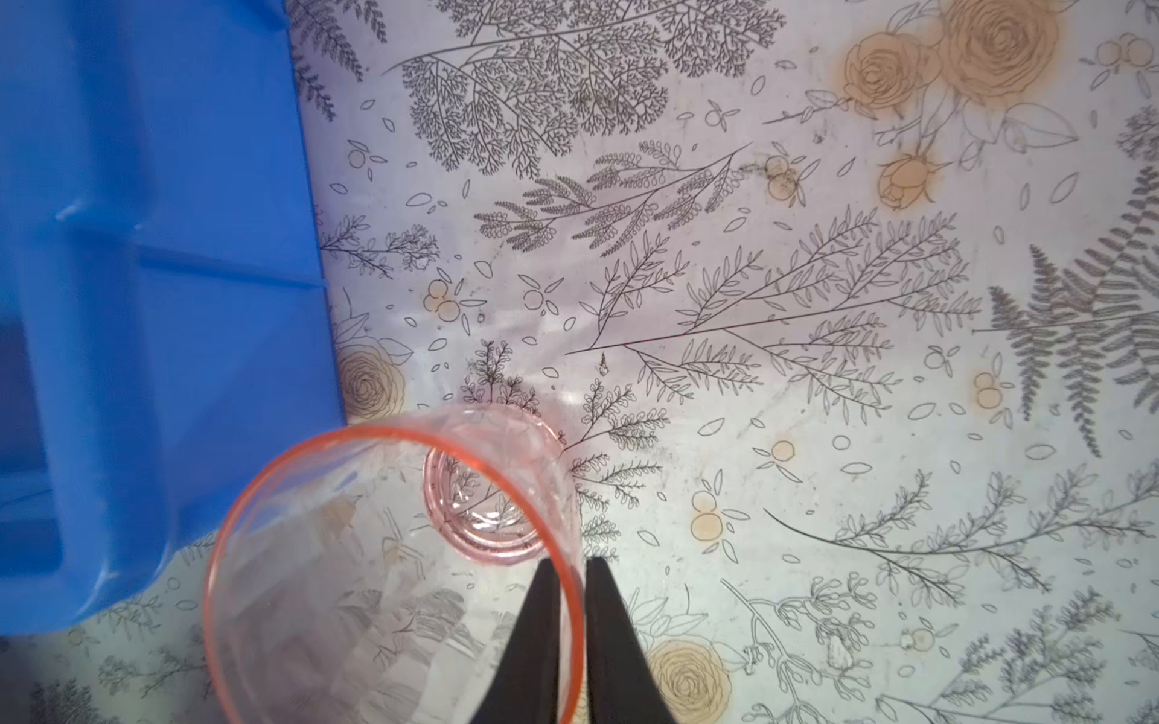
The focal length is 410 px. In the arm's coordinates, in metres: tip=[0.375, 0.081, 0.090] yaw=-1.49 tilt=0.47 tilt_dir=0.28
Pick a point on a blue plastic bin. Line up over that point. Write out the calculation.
Blue plastic bin: at (166, 353)
Spot straight below the gripper: (587, 477)
Error right in the picture ~ -0.095 m
Error up in the picture ~ 0.051 m
Picture right, in the arm's axes = (cos(yaw), sin(yaw)) = (cos(-1.49), sin(-1.49)) = (0.081, -0.997)
Picture up, in the arm's axes = (-sin(yaw), cos(yaw)) = (0.997, 0.081)
Move = error right * picture right + error up * picture up = -0.095 * (0.081, -0.997) + 0.051 * (0.997, 0.081) = (0.043, 0.099) m
Target = tip + move = (0.375, 0.081) + (0.043, 0.099) = (0.418, 0.180) m
Distance to move = sqrt(0.043**2 + 0.099**2) = 0.108 m
Lined up to begin with (within 0.02 m)? 0.108 >= 0.02, so no
